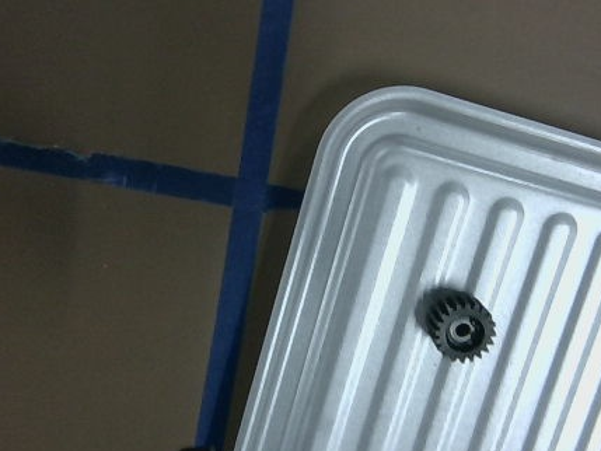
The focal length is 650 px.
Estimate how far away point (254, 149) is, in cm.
21.4
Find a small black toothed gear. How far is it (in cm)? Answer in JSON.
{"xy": [460, 325], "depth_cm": 22.4}
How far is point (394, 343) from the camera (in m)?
0.229
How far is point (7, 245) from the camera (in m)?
0.212
